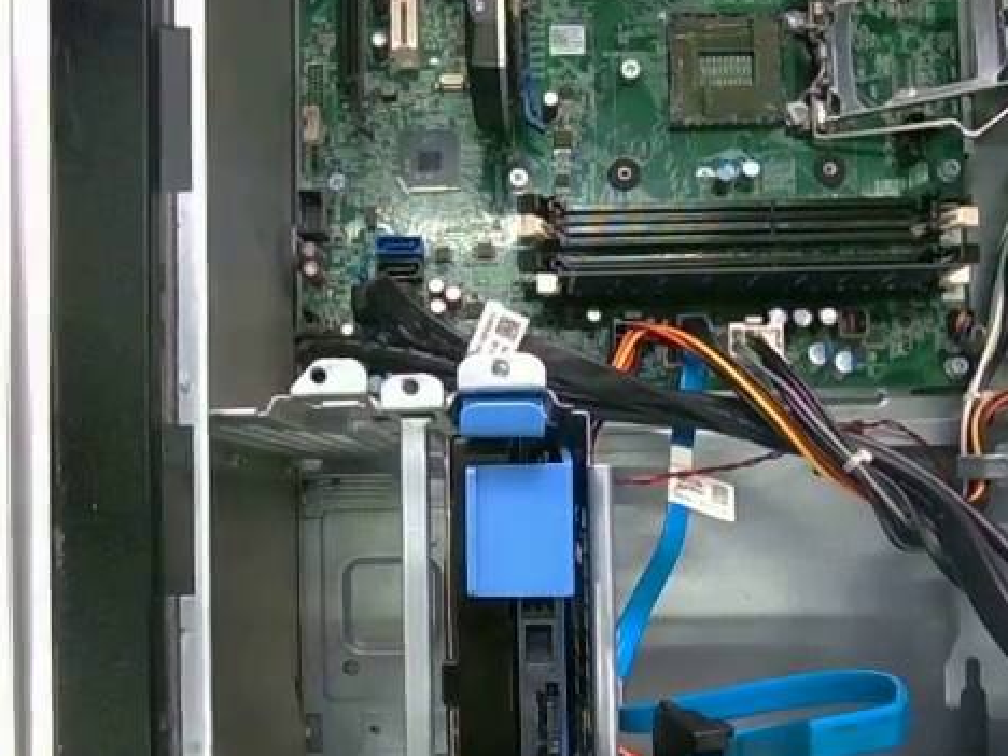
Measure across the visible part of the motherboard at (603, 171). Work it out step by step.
Real size: about 24.3 cm
Endpoints: (302, 171), (963, 171)
Size in pixels = 963 - 302 = 661 px
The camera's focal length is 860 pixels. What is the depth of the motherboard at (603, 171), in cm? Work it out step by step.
Depth = focal length * real size / size in pixels = 860 * 24.3 / 661 = 31.6 cm
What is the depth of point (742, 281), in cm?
29.3
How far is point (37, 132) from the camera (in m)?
0.338
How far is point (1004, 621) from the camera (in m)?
0.208
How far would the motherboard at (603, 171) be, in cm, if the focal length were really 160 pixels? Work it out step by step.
Depth = focal length * real size / size in pixels = 160 * 24.3 / 661 = 5.9 cm
